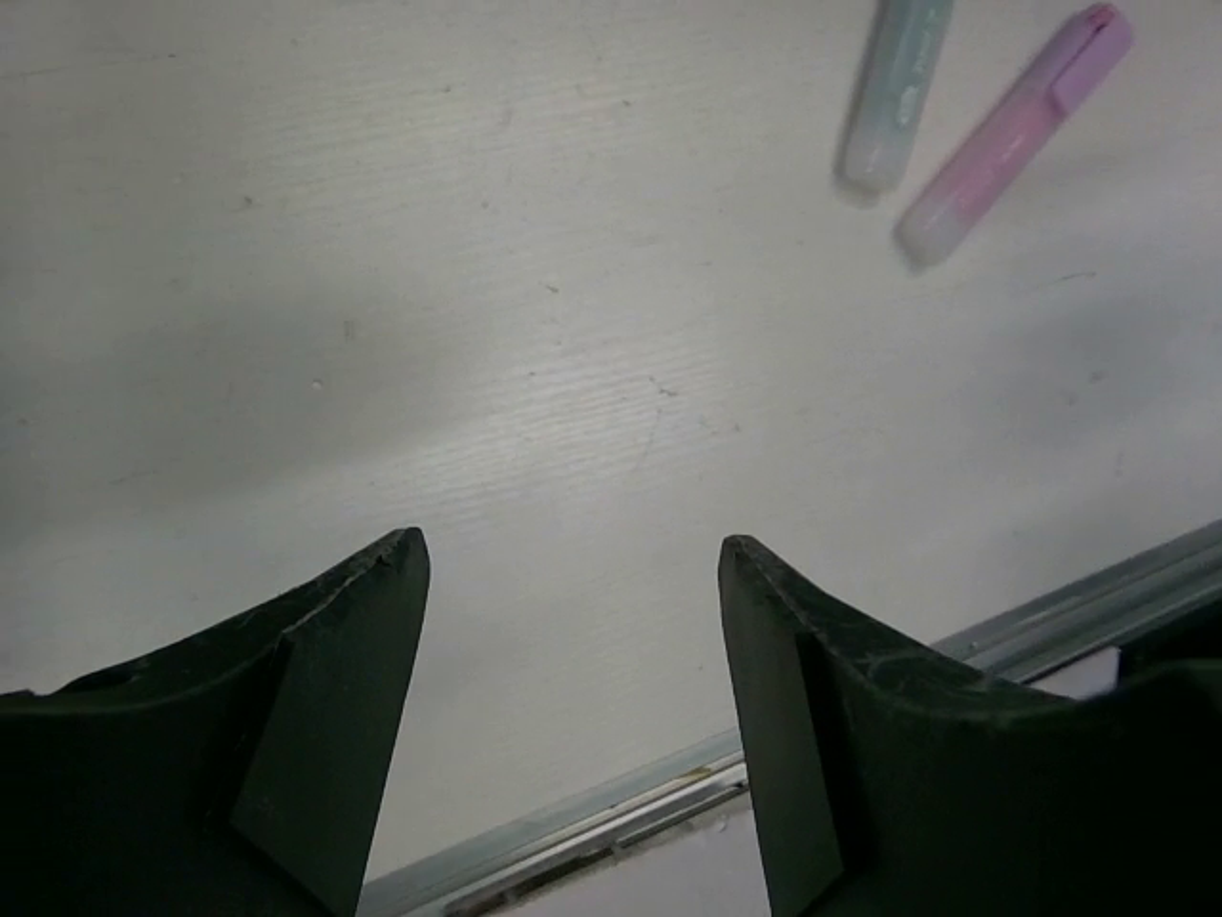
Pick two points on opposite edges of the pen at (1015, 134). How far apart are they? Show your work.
True size ≈ 2.2 cm
Edges: (992, 113), (1035, 151)
Size in pixels = √((1035 − 992)² + (151 − 113)²) = 57 px
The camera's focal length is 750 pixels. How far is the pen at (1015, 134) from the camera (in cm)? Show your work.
Depth = focal length × true size / size in pixels = 750 × 2.2 / 57 = 28.9 cm
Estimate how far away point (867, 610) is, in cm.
33.6
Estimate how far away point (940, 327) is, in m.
0.309
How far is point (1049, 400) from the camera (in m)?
0.340
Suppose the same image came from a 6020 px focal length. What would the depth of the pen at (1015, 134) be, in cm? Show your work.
Depth = focal length × true size / size in pixels = 6020 × 2.2 / 57 = 232.4 cm
